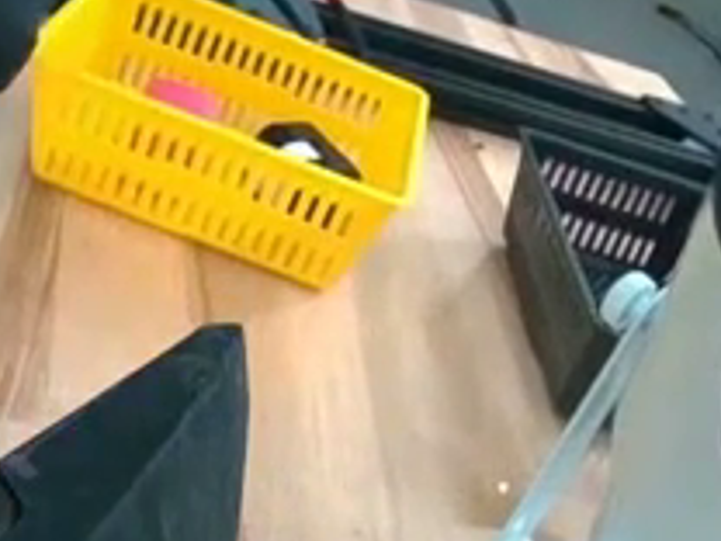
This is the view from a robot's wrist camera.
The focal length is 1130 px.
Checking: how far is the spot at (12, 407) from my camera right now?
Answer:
About 34.2cm
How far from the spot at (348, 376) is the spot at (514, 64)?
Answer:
About 34.0cm
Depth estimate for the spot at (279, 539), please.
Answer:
About 34.0cm
